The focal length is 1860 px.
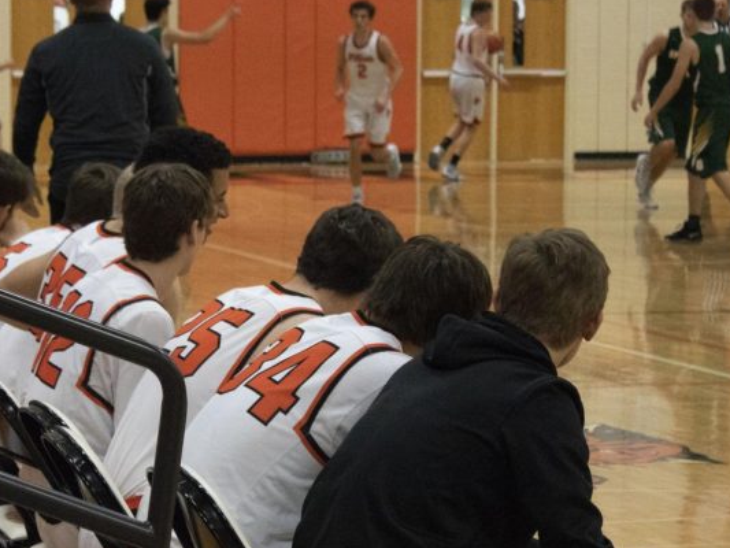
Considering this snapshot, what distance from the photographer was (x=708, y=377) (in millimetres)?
9102

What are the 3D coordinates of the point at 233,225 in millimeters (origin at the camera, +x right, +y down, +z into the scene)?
(-1146, -424, 16196)

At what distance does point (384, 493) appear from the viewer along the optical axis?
330cm

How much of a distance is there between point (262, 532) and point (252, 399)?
0.26 metres

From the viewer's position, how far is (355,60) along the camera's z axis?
20332 mm

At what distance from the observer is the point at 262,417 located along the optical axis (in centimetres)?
357

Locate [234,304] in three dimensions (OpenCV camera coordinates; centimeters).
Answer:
(-30, 7, 427)

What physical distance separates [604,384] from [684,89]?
8017 mm

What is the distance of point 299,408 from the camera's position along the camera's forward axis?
11.7 feet

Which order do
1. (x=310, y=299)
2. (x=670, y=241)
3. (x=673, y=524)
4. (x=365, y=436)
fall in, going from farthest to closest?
1. (x=670, y=241)
2. (x=673, y=524)
3. (x=310, y=299)
4. (x=365, y=436)

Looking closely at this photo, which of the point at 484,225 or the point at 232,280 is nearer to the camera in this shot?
the point at 232,280

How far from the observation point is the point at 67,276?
496 centimetres

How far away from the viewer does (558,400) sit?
3.31 meters

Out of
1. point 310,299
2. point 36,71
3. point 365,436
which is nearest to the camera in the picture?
point 365,436

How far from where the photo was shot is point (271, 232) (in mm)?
15449

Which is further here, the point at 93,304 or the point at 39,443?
the point at 93,304

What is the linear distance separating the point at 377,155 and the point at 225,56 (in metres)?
2.38

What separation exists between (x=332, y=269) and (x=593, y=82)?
854 inches

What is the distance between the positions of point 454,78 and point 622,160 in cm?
456

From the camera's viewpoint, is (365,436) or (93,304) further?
(93,304)

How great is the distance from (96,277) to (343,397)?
48.0 inches

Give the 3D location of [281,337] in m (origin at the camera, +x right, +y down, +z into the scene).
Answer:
(-0.17, 0.13, 3.85)

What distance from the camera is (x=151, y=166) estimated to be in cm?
467
